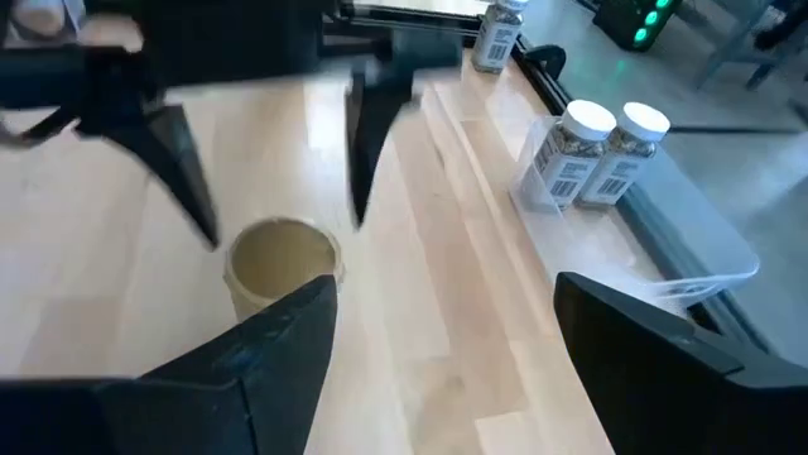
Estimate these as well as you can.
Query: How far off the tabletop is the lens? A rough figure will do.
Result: 29 centimeters
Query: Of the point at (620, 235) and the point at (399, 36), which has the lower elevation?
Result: the point at (620, 235)
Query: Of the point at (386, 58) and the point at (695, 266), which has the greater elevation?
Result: the point at (386, 58)
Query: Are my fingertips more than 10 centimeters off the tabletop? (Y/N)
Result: Y
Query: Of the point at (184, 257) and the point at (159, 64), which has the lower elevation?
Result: the point at (184, 257)
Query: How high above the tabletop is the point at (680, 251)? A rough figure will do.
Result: 3 centimeters
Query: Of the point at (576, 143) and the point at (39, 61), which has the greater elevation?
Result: the point at (39, 61)
